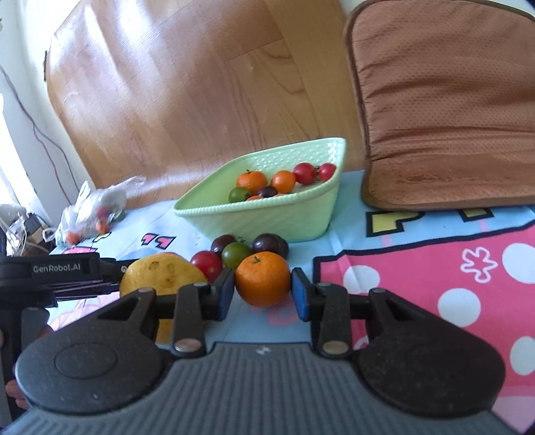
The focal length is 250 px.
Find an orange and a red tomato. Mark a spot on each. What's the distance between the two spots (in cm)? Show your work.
Orange: pixel (262, 275), depth: about 12.9 cm
Red tomato: pixel (305, 172), depth: about 30.2 cm
Gap in the image plane: about 10.0 cm
Depth gap = 30.2 - 12.9 = 17.3 cm
Distance = sqrt(gap in the image plane^2 + depth gap^2) = sqrt(10.0^2 + 17.3^2) = 20.0 cm
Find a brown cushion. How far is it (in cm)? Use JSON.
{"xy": [444, 73], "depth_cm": 20.8}
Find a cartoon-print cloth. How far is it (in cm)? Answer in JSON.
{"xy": [465, 265], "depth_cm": 12.2}
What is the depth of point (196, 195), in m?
0.284
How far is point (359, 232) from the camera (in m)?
0.197
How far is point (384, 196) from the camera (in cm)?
21.4
